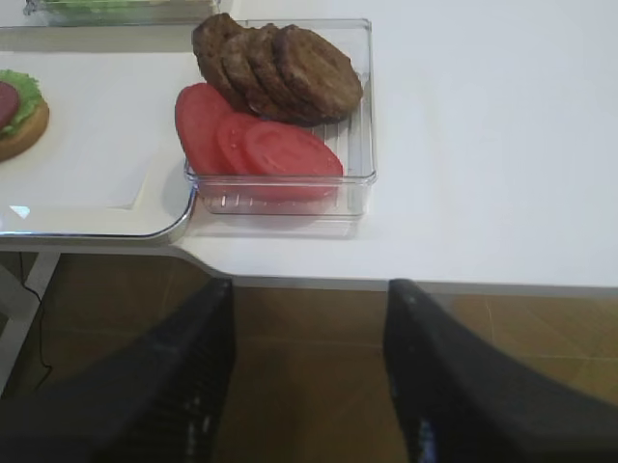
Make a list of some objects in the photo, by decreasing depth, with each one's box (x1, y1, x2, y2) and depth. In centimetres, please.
green lettuce leaf: [0, 69, 42, 136]; 41.8 cm
bread bun: [0, 100, 50, 161]; 40.3 cm
clear plastic container: [185, 19, 377, 218]; 40.2 cm
silver metal tray: [0, 25, 200, 243]; 39.4 cm
brown burger patty: [272, 25, 363, 120]; 38.9 cm
brown burger patty: [192, 14, 249, 112]; 37.3 cm
brown burger patty: [247, 24, 324, 125]; 37.3 cm
brown burger patty: [221, 29, 295, 122]; 36.9 cm
red tomato slice: [216, 113, 261, 175]; 34.8 cm
red tomato slice: [244, 122, 343, 177]; 34.7 cm
red tomato slice: [176, 83, 234, 175]; 33.8 cm

